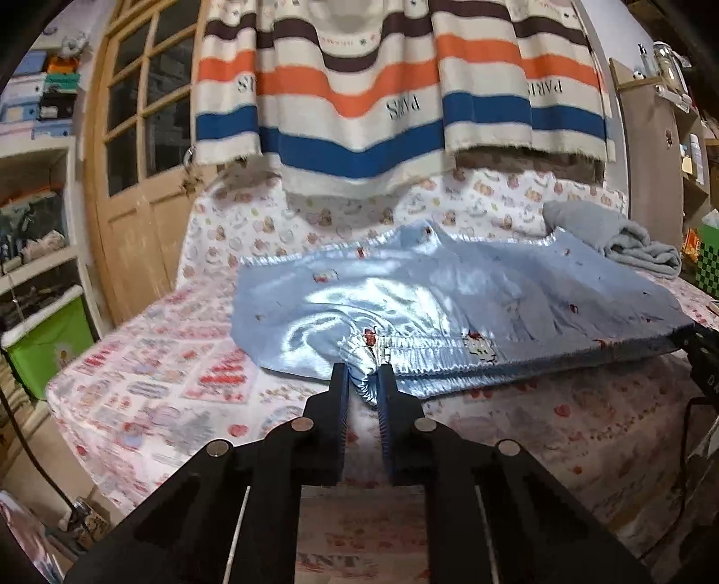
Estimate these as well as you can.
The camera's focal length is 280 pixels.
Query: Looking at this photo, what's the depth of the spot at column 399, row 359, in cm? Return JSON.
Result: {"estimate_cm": 13.5}
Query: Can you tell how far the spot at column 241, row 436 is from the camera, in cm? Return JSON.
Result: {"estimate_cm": 11.9}
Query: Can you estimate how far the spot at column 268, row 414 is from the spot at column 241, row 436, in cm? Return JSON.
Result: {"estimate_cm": 2.0}
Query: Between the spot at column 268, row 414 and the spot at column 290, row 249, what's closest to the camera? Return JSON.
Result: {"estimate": "spot at column 268, row 414"}
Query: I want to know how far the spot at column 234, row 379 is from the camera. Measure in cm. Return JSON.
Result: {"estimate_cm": 16.1}
